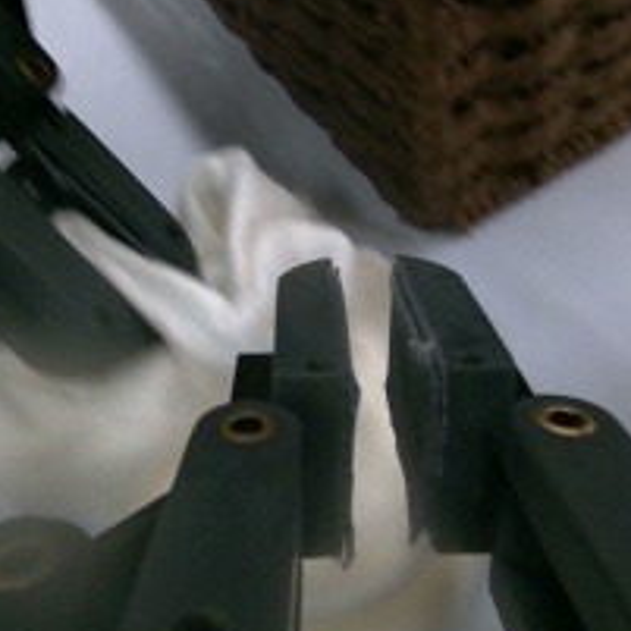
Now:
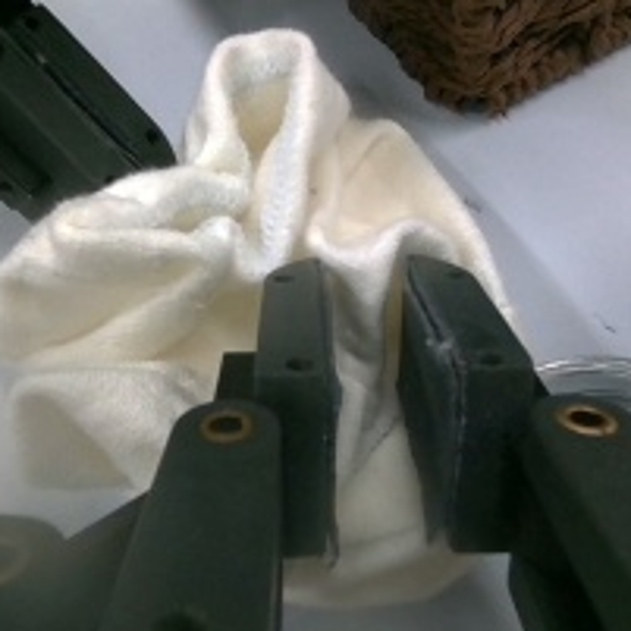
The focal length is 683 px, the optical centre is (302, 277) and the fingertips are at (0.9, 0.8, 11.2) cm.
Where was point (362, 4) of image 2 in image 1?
[342, 142]
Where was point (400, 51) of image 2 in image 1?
[377, 184]
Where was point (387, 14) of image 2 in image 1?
[363, 152]
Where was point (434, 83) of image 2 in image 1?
[405, 209]
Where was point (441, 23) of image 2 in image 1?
[406, 164]
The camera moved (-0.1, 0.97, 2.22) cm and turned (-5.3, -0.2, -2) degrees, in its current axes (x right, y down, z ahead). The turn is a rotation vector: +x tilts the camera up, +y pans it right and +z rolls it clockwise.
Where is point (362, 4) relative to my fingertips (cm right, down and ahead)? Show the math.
Same point in image 1: (342, 142)
Lens distortion: small
Without the rotation = (342, 142) rotated by (5.3, 0.2, 2) degrees = (351, 76)
Disparity in y = 76 − 4 = 72 px
Pixels from centre = 76 − 277 = -201 px
Depth = (focal length × move down − pixels from centre × move ahead) ÷ disparity = (683 × 0.97 − (-201) × 2.22) ÷ 72 = (662.51 − (-446.22)) ÷ 72 = 1108.73 ÷ 72 = 15.4 cm
Right of the camera = (x − centre x) × depth ÷ focal length = (362 − 302) × 15.4 ÷ 683 = 1.4 cm
Down from the camera = (y − centre y) × depth ÷ focal length = (4 − 277) × 15.4 ÷ 683 = -6.2 cm
From the fingertips = (right, down, depth) − fingertips = (1.4, -6.2, 15.4) − (0.9, 0.8, 11.2) = (0.5, -7.0, 4.2) cm
Between the fingers? no
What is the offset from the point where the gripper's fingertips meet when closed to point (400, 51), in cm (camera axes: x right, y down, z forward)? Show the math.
Same point in image 1: (377, 184)
Lens distortion: small
Without the rotation = (377, 184) rotated by (5.3, 0.2, 2) degrees = (385, 121)
Disparity in y = 121 − 51 = 70 px
Pixels from centre = 121 − 277 = -156 px
Depth = (focal length × move down − pixels from centre × move ahead) ÷ disparity = (683 × 0.97 − (-156) × 2.22) ÷ 70 = (662.51 − (-346.32)) ÷ 70 = 1008.83 ÷ 70 = 14.4 cm
Right of the camera = (x − centre x) × depth ÷ focal length = (400 − 302) × 14.4 ÷ 683 = 2.1 cm
Down from the camera = (y − centre y) × depth ÷ focal length = (51 − 277) × 14.4 ÷ 683 = -4.8 cm
From the fingertips = (right, down, depth) − fingertips = (2.1, -4.8, 14.4) − (0.9, 0.8, 11.2) = (1.2, -5.6, 3.2) cm
Between the fingers? no
